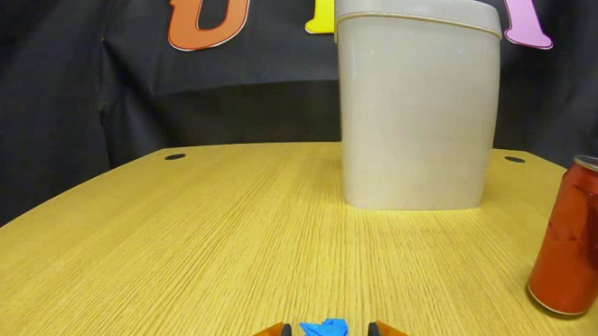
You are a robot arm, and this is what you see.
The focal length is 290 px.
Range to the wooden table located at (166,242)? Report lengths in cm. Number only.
25.6
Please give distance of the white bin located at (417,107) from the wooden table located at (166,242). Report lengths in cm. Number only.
29.4
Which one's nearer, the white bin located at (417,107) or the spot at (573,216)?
spot at (573,216)
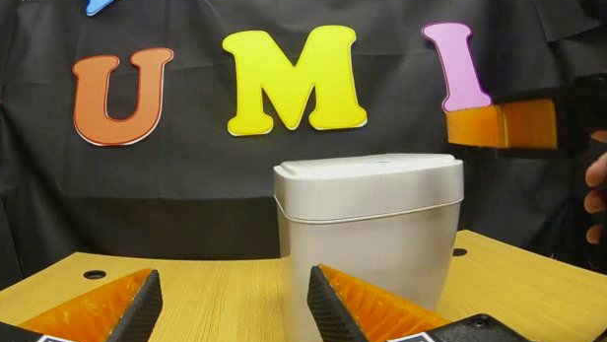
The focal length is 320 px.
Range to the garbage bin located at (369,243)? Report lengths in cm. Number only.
27.3
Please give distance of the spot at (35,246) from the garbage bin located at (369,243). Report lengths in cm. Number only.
87.2
